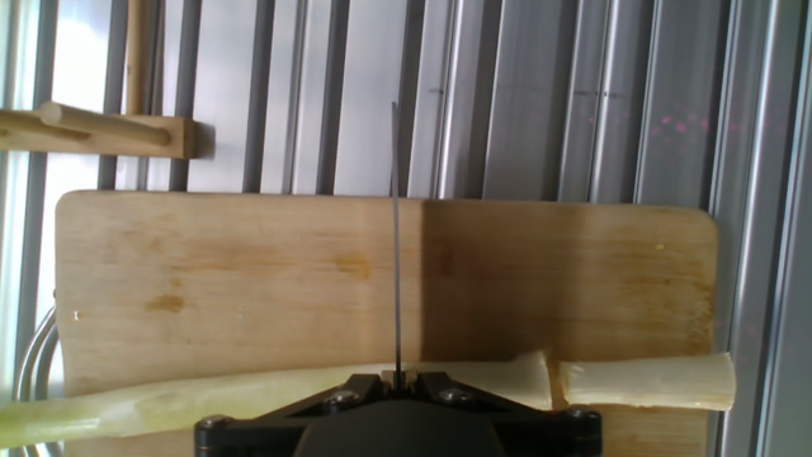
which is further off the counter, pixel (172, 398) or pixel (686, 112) pixel (172, 398)
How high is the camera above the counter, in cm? 30.3
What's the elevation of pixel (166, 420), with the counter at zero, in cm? 2.8
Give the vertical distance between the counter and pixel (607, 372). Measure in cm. 2.5
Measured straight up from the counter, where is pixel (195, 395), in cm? 2.6
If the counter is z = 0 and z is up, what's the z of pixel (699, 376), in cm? 2.4
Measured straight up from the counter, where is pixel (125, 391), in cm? 2.5
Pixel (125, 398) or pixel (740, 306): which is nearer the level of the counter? pixel (740, 306)
